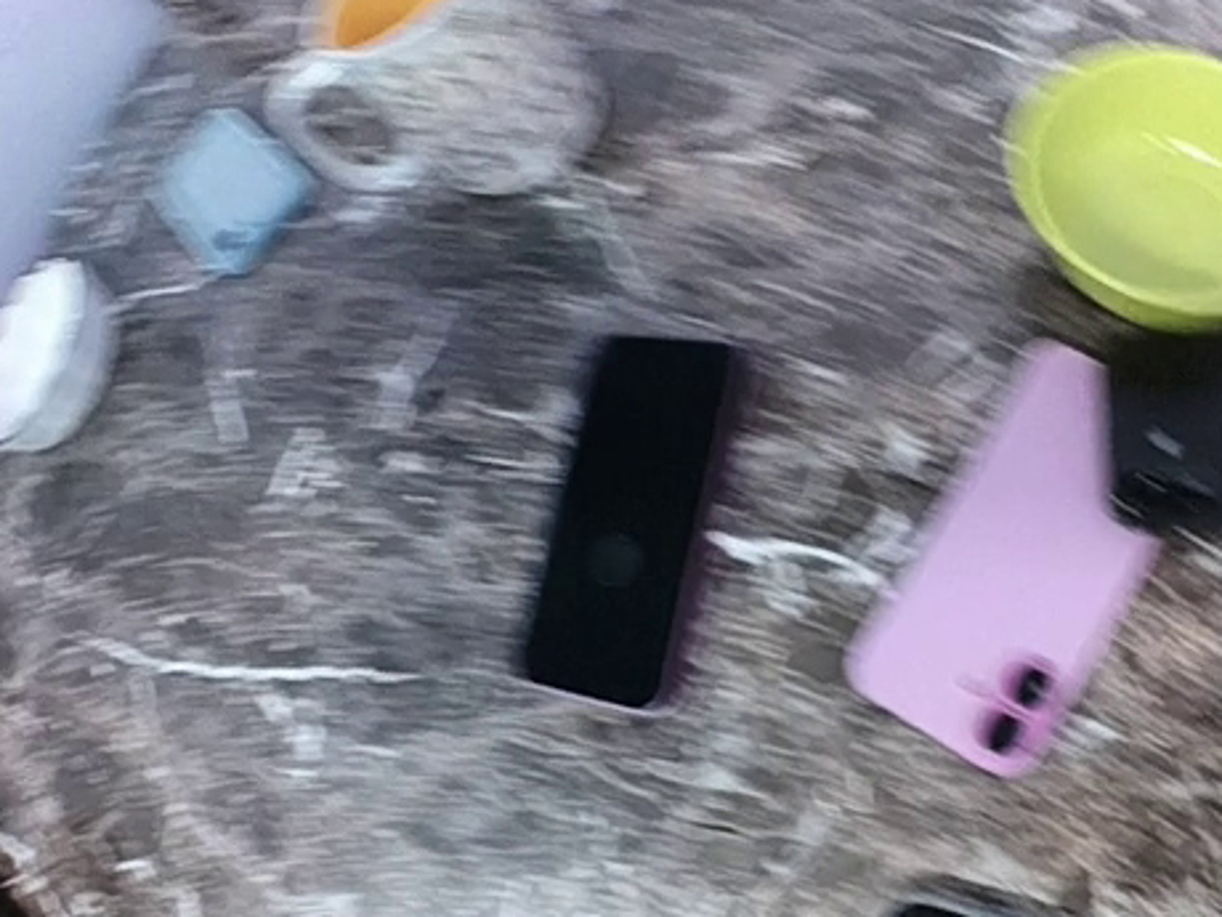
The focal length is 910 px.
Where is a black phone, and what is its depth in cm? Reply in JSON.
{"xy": [660, 400], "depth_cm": 35.5}
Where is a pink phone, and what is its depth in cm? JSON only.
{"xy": [992, 633], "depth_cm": 29.7}
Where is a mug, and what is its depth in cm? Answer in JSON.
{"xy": [431, 22], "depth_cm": 30.4}
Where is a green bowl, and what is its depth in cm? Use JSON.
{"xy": [1175, 187], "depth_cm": 30.6}
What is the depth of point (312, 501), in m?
0.411
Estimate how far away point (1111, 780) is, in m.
0.280
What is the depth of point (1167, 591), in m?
0.288
